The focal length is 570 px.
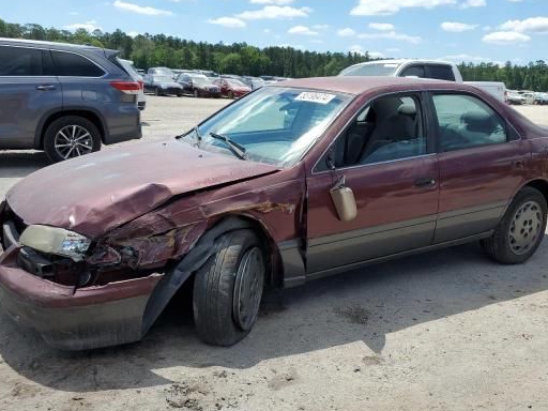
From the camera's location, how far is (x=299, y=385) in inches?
123

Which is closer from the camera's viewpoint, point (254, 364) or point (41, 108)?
point (254, 364)

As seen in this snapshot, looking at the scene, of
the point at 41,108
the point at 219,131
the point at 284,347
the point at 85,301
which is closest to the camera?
the point at 85,301

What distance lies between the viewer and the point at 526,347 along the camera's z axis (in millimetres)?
3682

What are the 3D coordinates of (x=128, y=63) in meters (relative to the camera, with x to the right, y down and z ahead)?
(-3.56, -3.48, 14.07)

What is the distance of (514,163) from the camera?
488cm

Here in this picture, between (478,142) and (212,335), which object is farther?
(478,142)

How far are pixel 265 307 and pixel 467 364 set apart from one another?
139cm

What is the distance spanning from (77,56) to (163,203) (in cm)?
623

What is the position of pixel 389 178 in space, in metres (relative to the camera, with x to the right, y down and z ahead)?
(0.83, -0.20, 4.11)

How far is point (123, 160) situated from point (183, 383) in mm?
1644

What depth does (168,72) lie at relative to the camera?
132 ft

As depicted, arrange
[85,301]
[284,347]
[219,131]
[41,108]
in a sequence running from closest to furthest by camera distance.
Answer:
[85,301] → [284,347] → [219,131] → [41,108]

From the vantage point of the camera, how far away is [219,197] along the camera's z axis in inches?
132

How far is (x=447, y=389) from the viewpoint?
317cm

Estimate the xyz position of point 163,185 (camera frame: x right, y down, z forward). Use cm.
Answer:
(-63, -11, 327)

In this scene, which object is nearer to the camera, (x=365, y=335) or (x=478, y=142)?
(x=365, y=335)

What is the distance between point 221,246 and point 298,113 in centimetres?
141

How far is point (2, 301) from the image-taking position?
320cm

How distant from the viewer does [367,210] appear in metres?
4.01

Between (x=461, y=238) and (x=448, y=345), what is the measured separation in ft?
4.34

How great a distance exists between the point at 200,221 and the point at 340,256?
1.15 meters

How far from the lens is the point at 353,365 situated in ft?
11.0
